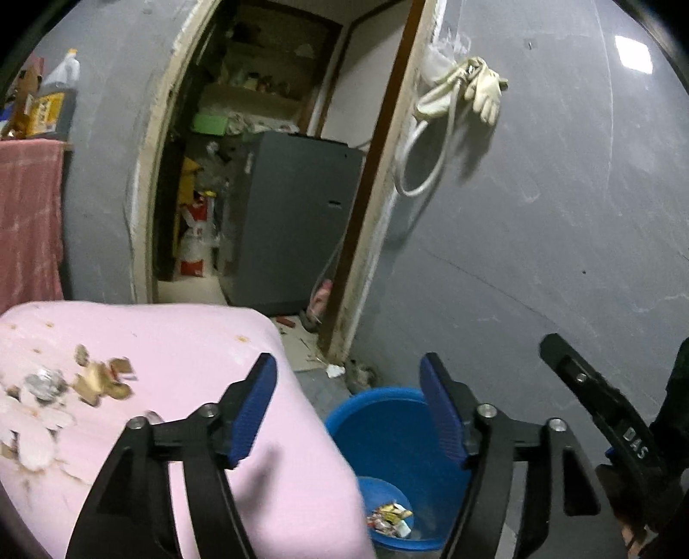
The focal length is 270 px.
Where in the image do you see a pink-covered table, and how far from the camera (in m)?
(185, 344), 0.250 m

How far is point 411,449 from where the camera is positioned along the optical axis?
16.78 inches

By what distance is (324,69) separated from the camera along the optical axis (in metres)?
1.437

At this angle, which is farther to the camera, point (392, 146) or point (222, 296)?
point (222, 296)

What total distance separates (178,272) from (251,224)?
2.481 ft

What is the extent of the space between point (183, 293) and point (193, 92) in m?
1.124

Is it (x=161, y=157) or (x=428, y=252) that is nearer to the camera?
(x=161, y=157)

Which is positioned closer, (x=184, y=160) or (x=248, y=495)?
(x=248, y=495)

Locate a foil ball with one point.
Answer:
(45,382)

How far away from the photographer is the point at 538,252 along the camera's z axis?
1.711 feet

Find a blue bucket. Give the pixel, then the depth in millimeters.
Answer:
(388,430), 420 millimeters

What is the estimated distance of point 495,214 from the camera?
0.622m

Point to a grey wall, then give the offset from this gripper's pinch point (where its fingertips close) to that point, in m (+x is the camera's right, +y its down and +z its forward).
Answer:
(560, 215), offset (0.514, -0.216, 0.332)

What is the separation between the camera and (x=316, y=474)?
16.2 cm

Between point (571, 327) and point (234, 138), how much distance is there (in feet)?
5.813

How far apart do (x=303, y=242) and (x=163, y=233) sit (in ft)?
2.691

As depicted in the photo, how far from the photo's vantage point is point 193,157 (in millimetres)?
1240

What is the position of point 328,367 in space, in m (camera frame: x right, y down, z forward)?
(-0.071, 0.312, 1.032)

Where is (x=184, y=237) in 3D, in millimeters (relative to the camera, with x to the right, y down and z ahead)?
(-948, -310, 1324)

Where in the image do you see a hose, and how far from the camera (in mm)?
(451, 123), 626 mm

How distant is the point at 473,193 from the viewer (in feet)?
2.221

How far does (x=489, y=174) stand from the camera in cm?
62.3
